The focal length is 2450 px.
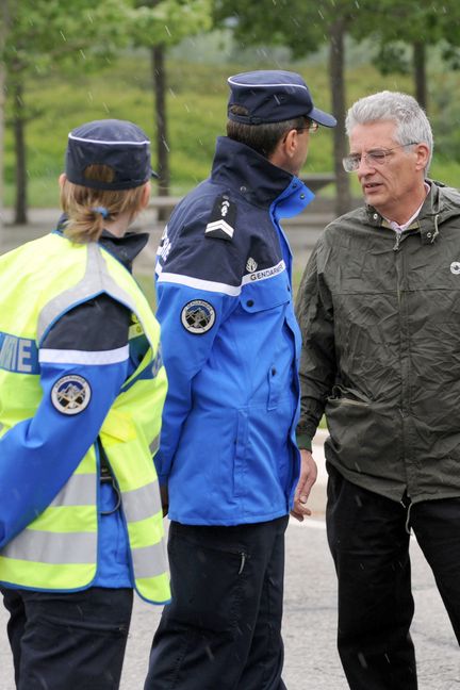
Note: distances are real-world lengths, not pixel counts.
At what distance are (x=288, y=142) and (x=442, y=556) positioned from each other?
1.38 meters

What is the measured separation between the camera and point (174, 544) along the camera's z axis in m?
6.75

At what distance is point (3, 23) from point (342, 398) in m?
22.5

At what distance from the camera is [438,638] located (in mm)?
9884

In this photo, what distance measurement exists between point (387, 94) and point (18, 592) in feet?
8.20

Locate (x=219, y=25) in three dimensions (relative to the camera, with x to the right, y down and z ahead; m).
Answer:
(-0.15, -4.78, 36.55)

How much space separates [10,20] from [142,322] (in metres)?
24.6

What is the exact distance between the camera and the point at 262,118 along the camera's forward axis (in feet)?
22.0

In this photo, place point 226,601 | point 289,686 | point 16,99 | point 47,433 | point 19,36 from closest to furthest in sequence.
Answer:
point 47,433
point 226,601
point 289,686
point 19,36
point 16,99

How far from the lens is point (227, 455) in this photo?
258 inches

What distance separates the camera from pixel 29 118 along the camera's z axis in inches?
1849

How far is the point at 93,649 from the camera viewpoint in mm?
5416

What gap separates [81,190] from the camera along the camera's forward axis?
18.3 feet

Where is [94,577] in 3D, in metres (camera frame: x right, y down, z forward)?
(-0.30, 0.51, 5.40)

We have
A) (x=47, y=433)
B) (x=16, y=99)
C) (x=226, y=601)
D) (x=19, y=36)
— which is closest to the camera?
(x=47, y=433)

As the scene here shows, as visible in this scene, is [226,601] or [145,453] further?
[226,601]

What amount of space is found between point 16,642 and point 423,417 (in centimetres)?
194

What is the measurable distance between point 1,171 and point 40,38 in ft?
8.57

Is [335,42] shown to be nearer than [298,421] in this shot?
No

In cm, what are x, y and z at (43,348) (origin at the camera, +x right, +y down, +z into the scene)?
(-40, 1, 525)

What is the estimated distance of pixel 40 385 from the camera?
17.5 feet

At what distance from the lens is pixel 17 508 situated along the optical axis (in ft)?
17.4

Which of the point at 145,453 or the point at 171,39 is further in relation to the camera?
the point at 171,39
